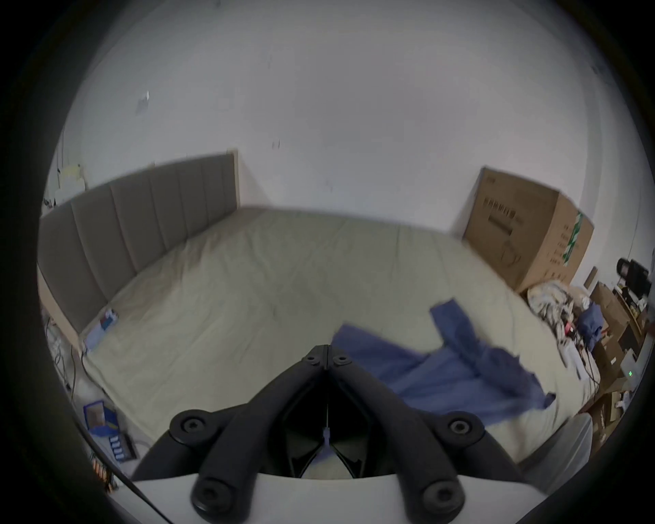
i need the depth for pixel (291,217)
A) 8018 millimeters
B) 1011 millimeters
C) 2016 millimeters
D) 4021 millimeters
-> B
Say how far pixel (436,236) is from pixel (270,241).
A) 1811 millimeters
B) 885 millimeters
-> B
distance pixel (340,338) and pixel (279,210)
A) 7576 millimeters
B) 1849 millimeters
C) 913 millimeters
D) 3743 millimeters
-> C
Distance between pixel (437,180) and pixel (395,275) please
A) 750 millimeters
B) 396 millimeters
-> A
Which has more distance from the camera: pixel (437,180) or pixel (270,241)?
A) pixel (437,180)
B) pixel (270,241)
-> A
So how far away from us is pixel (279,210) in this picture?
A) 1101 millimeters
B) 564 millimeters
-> A
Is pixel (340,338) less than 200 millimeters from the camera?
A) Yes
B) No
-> B
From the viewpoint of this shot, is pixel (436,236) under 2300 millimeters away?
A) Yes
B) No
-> A
